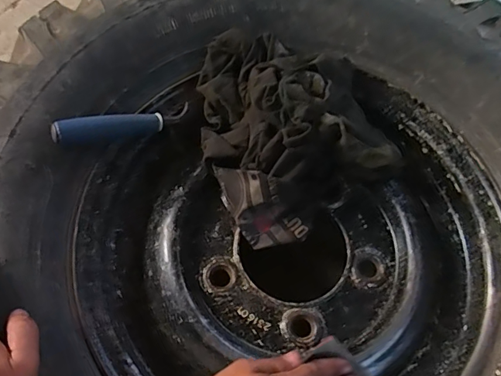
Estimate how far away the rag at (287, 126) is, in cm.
47.3
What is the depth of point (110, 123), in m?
0.46
